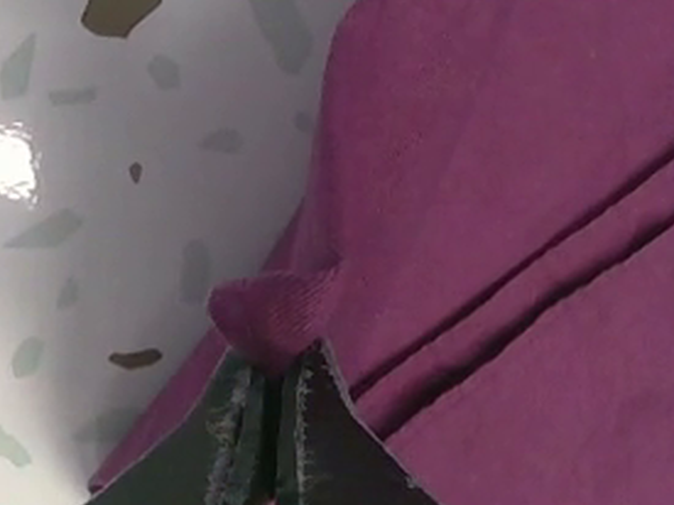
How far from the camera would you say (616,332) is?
0.315 m

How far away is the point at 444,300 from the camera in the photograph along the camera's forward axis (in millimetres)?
291

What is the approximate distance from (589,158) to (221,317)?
7.28 inches

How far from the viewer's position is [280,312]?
0.441ft

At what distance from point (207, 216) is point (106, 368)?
0.048m

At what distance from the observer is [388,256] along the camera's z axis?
10.73 inches

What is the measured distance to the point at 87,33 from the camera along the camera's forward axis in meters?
0.209

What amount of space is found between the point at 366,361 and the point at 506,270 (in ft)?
0.170

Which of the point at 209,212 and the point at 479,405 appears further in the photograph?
the point at 479,405

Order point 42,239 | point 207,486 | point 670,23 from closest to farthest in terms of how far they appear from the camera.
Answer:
point 207,486 → point 42,239 → point 670,23

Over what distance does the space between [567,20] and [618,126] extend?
43 mm

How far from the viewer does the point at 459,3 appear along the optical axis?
24.6cm

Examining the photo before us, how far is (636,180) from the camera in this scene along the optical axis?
30.4 cm

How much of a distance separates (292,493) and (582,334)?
23.8 centimetres

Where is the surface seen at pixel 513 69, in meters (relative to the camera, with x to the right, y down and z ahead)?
(0.049, -0.051, 0.264)

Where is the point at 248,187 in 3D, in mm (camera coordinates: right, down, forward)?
(-23, -17, 246)

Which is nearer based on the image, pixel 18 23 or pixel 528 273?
pixel 18 23

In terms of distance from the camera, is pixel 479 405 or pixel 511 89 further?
pixel 479 405

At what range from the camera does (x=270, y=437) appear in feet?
0.357

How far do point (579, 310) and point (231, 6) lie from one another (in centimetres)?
15.4

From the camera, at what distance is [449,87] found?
25.7 cm

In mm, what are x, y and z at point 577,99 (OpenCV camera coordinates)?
(71, -45, 279)

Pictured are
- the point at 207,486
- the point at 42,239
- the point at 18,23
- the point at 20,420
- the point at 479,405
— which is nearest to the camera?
the point at 207,486
